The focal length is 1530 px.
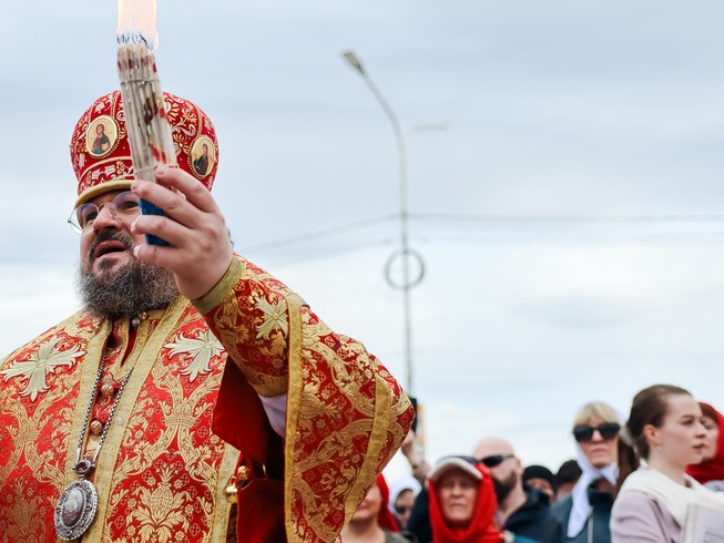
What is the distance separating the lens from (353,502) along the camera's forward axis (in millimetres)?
3602

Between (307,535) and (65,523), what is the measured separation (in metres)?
0.70

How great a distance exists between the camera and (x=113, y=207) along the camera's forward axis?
417 cm

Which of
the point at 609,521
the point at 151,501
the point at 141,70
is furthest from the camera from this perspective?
the point at 609,521

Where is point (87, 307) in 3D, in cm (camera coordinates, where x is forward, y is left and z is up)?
(433, 79, -10)

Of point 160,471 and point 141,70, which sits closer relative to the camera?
point 141,70

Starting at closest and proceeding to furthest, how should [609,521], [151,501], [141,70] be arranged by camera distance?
[141,70] → [151,501] → [609,521]

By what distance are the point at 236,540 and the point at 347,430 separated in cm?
43

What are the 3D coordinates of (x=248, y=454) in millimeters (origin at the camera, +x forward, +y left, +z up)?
(3571, 265, -430)

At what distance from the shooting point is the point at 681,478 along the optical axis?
7582mm

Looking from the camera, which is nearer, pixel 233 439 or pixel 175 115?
pixel 233 439

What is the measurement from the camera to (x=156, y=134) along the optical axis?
10.5 feet

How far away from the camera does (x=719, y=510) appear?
7283 mm

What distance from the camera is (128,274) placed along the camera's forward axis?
419cm

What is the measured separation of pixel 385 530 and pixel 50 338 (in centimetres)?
524

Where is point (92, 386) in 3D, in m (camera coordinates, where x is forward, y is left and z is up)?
(4.12, 0.73, -0.31)

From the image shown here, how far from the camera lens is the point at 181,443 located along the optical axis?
12.7 ft

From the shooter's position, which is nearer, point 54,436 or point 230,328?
point 230,328

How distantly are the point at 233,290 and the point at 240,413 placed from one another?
39cm

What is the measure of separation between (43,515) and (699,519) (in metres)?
4.12

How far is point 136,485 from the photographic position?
3856mm

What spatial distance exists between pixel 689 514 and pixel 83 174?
3.99m

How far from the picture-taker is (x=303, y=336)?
11.3 feet
